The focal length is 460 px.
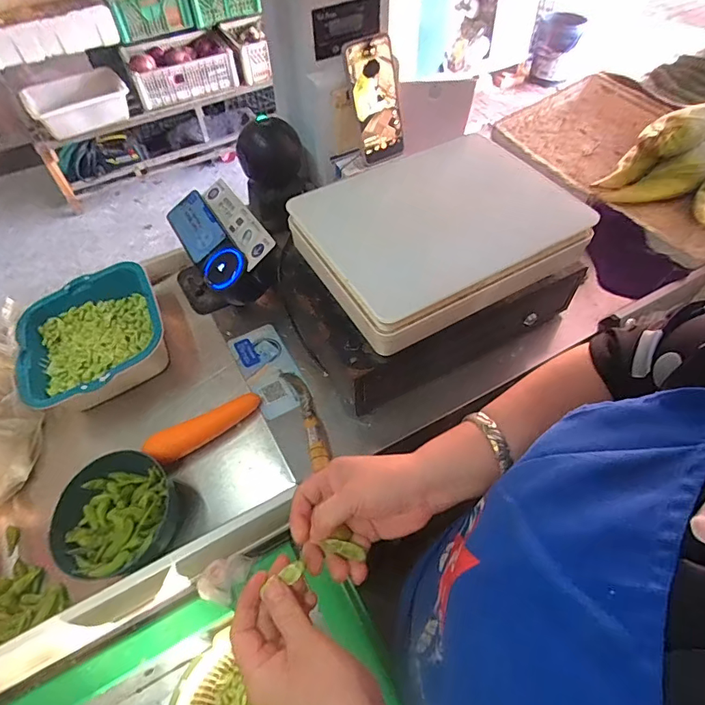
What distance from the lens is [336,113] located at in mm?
671

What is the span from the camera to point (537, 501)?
26.7cm

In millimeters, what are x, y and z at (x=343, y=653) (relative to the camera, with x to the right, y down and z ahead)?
(-6, 210, 321)

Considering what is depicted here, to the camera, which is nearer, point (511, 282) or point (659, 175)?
point (511, 282)

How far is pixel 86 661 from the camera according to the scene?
53.3cm

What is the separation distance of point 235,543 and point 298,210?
44.8 cm

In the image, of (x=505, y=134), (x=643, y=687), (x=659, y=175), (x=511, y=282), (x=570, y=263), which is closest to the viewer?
(x=643, y=687)

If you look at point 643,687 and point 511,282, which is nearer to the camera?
point 643,687

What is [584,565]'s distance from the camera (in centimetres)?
21.9

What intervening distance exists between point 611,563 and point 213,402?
620mm

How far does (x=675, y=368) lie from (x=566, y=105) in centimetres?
98.1

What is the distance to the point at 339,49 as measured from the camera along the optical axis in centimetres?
64.0

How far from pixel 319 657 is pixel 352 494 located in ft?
0.352

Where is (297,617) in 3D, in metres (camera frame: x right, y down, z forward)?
(-0.039, 0.189, 0.328)

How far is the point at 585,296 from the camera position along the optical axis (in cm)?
78.8

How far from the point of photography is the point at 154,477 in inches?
24.43

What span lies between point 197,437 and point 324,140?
1.601 ft

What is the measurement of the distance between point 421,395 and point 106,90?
8.034ft

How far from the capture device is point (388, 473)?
1.184ft

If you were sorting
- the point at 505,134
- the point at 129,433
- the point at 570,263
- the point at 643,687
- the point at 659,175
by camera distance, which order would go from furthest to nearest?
1. the point at 505,134
2. the point at 659,175
3. the point at 129,433
4. the point at 570,263
5. the point at 643,687

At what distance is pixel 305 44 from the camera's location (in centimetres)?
60.4

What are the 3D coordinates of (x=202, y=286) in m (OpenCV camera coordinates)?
(-0.270, -0.119, 0.828)

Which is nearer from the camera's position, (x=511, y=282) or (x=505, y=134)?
(x=511, y=282)
